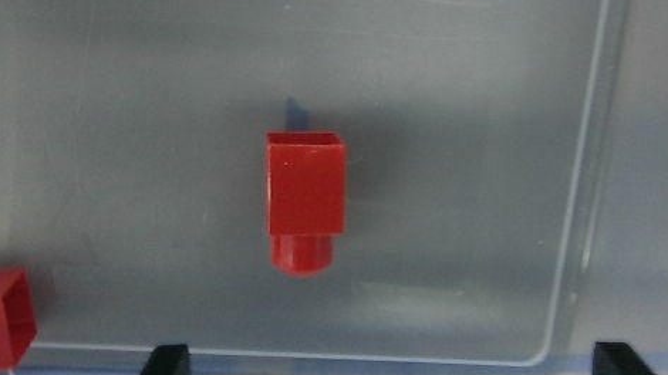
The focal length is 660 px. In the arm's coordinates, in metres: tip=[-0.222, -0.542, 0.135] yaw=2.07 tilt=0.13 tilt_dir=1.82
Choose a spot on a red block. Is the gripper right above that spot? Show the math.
Red block: at (307, 220)
Going straight down, the gripper lands at: (340, 224)
Gap right in the image ≈ -0.012 m
Gap up in the image ≈ 0.002 m
Image right, in the arm's axes = (cos(yaw), sin(yaw)) = (cos(2.07), sin(2.07)) = (-0.479, 0.878)
Image up, in the arm's axes = (-sin(yaw), cos(yaw)) = (-0.878, -0.479)
Move = gap right * image right + gap up * image up = -0.012 * (-0.479, 0.878) + 0.002 * (-0.878, -0.479) = (0.004, -0.011) m
Target = tip + move = (-0.222, -0.542) + (0.004, -0.011) = (-0.218, -0.553) m
Distance to move = sqrt(0.004^2 + (-0.011)^2) = 0.012 m
Lined up (within 0.02 m)? 0.012 < 0.02, so yes
